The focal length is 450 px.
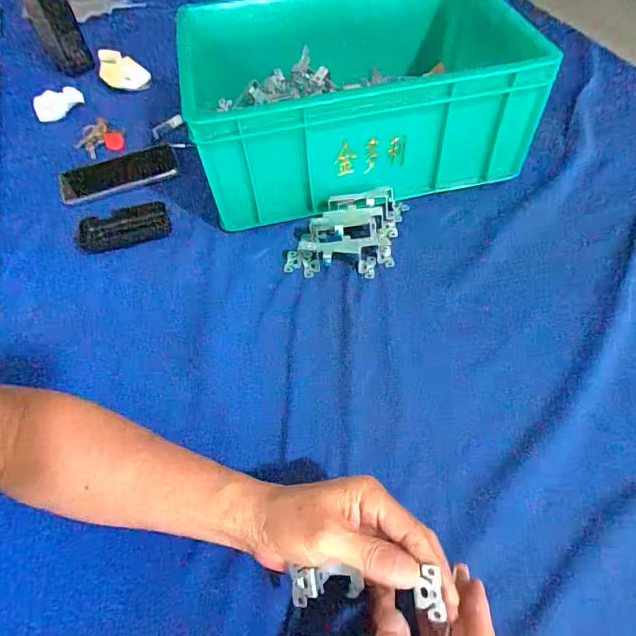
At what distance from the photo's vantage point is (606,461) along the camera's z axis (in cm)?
36.9

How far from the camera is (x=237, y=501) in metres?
0.310

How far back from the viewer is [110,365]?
21.73 inches

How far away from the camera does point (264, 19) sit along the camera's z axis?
0.669 m

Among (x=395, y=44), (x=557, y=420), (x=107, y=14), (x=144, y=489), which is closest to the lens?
(x=144, y=489)

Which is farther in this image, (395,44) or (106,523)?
(395,44)

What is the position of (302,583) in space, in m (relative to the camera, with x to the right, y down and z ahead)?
(-0.011, 0.183, 0.290)

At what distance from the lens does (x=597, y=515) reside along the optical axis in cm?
34.2

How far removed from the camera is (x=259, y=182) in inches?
21.04

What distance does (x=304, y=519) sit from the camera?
27.4cm

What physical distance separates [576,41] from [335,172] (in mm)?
573

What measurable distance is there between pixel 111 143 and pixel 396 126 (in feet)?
1.498

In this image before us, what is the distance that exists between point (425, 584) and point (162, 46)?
119.6cm

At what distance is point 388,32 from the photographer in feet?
2.262

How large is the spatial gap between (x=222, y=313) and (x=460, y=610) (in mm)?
417

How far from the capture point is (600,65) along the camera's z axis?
76.2 centimetres

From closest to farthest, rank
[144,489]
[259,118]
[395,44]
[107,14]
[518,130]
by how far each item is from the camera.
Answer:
[144,489], [259,118], [518,130], [395,44], [107,14]

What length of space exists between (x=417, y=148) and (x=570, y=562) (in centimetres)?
45.1

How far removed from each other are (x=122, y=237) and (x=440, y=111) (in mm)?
412

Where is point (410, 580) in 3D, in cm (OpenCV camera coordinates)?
(5.6, 15.9, 25.5)

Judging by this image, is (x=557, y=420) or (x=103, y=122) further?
(x=103, y=122)

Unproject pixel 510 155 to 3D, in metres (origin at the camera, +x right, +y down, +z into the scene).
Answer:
(0.240, -0.200, 0.574)
